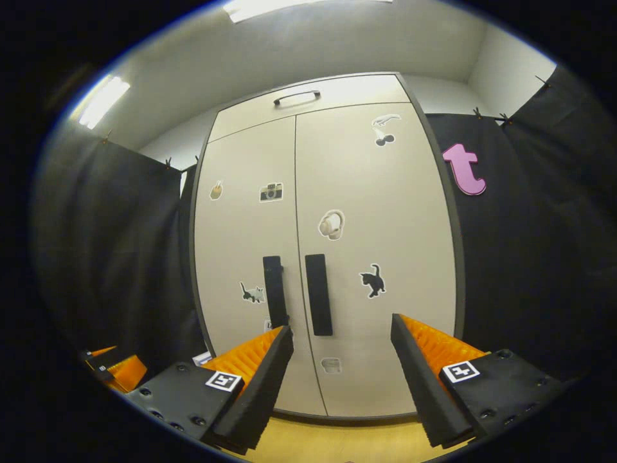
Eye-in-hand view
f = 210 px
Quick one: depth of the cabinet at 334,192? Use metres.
about 0.350 m
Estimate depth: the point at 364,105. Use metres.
about 0.363 m
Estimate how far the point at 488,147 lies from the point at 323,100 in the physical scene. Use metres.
about 0.898 m
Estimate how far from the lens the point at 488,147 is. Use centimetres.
about 64.7 cm
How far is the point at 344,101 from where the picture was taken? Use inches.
about 15.0 in
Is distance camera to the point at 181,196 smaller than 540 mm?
no
